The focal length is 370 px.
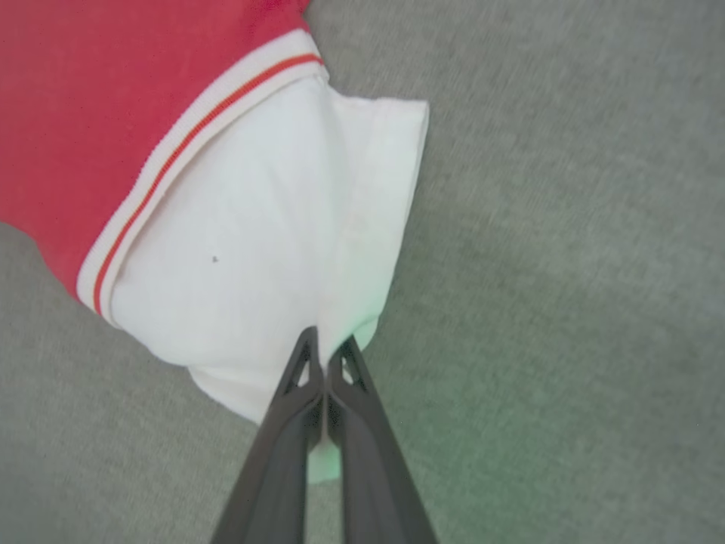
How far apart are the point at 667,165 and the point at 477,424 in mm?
116

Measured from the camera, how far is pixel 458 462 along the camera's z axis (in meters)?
0.14

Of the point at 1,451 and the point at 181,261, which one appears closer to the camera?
the point at 181,261

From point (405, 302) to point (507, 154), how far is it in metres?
0.07

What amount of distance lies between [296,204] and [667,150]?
136 mm

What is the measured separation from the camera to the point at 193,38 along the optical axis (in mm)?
145

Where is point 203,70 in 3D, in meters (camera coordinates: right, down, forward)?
(-0.064, -0.081, 0.142)

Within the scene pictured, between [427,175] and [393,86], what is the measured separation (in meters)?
0.04

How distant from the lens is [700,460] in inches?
5.29

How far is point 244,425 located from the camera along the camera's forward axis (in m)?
0.15

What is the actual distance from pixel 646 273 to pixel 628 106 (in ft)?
0.20

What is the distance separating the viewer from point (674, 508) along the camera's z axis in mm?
134

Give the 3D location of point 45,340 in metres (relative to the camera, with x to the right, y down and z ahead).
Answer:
(-0.152, 0.033, 0.161)

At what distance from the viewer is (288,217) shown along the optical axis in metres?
0.13

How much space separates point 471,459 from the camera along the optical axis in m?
0.14

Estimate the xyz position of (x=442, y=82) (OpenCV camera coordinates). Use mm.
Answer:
(32, -75, 153)

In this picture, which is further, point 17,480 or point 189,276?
point 17,480

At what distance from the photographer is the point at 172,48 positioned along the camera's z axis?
0.481 ft

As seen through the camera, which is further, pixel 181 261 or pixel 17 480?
pixel 17 480

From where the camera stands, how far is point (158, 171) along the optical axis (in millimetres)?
138

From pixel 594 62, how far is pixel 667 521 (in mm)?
166
